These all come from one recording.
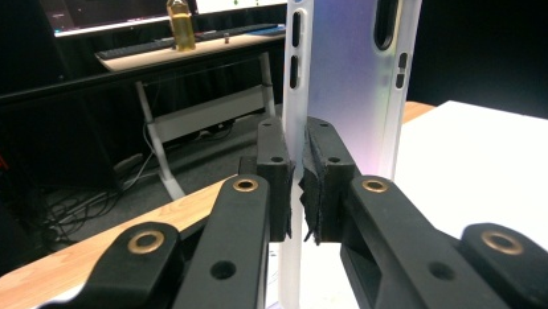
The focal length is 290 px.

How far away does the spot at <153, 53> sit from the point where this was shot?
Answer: About 111.7 cm
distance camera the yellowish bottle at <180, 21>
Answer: About 106.8 cm
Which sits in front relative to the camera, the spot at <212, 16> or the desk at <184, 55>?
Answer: The desk at <184, 55>
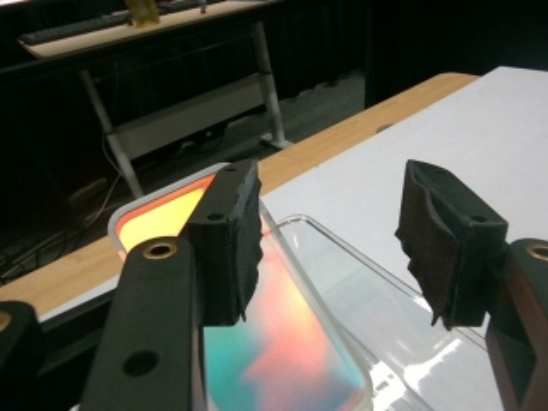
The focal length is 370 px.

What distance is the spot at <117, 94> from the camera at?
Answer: About 164.5 cm
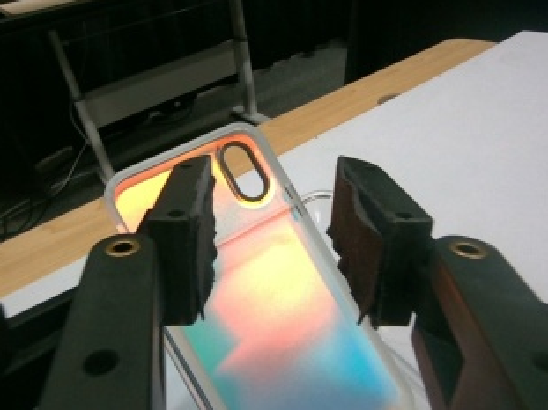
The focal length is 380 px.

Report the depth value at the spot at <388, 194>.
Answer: About 9.5 cm
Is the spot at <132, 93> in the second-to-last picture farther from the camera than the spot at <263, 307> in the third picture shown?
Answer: Yes
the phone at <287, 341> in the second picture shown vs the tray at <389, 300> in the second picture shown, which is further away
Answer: The tray
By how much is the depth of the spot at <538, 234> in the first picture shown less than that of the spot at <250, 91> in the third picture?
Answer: 146.4 cm
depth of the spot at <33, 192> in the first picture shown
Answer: About 136.4 cm
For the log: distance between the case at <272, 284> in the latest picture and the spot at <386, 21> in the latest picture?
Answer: About 137.8 cm
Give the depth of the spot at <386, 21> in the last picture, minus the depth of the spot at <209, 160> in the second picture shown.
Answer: -59.9 cm
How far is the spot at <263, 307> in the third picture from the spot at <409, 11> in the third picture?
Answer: About 131.1 cm
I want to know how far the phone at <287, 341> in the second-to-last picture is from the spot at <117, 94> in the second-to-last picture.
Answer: About 169.7 cm
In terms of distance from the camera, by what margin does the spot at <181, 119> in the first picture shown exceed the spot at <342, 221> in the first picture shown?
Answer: About 148.9 cm
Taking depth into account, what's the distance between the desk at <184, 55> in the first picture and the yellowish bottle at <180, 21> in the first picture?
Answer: About 16.3 cm
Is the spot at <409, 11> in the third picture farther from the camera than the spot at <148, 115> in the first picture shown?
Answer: No
